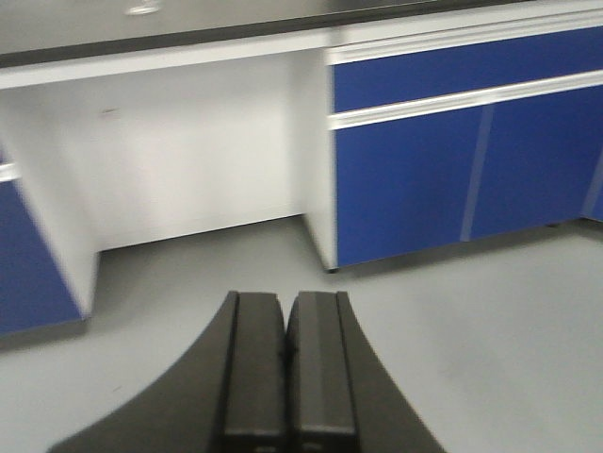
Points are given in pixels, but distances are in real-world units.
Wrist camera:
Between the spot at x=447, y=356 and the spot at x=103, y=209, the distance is 1.01 m.
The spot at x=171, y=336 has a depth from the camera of 1.24 m.
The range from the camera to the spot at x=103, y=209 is 1.35 m.
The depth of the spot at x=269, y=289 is 1.31 m.
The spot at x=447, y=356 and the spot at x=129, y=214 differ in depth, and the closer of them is the spot at x=447, y=356.
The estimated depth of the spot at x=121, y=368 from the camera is 1.25 m.
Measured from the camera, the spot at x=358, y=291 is 1.25 m away.
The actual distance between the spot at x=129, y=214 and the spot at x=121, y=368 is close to 0.43 m.
